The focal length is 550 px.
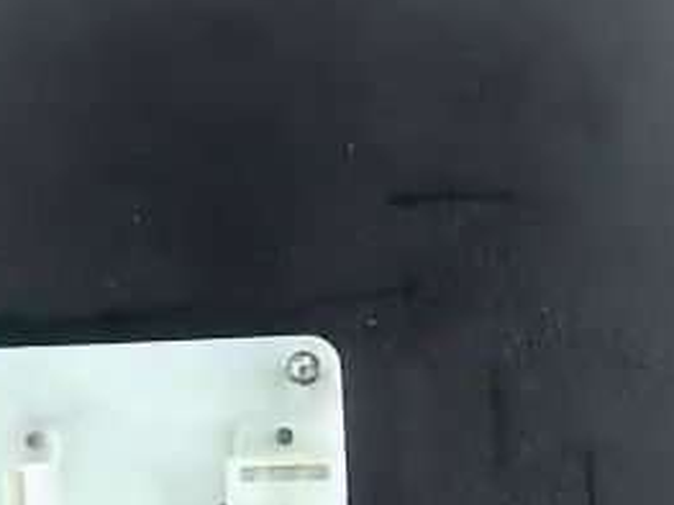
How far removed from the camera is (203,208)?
7.00 inches

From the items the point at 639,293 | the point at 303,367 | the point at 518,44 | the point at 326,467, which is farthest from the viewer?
the point at 518,44

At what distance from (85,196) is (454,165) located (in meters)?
0.130

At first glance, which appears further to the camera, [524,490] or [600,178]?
[600,178]

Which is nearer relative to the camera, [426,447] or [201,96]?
[426,447]

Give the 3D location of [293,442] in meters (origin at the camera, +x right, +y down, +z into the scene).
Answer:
(-0.012, 0.052, 0.144)

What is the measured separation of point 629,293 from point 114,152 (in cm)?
19.2

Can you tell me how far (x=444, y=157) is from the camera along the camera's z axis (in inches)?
7.43

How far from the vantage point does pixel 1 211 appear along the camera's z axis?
0.175 metres

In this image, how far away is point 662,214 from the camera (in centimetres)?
18.8

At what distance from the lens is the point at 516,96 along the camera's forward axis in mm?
201

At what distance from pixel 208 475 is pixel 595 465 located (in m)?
0.124

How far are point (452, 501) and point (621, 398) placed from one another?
0.228ft

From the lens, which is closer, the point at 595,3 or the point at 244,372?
the point at 244,372

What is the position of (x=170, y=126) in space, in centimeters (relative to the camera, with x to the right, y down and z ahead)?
(-6.0, -4.7, 18.8)

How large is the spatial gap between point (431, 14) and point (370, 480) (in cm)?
18.3

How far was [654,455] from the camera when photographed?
15.7 cm

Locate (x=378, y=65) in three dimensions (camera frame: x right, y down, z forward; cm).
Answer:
(1.6, -7.3, 20.1)

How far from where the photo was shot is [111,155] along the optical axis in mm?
184

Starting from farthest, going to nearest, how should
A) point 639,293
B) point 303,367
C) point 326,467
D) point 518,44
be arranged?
point 518,44
point 639,293
point 303,367
point 326,467

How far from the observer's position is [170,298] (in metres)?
0.167

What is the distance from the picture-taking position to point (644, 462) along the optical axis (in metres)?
0.156

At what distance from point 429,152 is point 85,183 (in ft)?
0.401
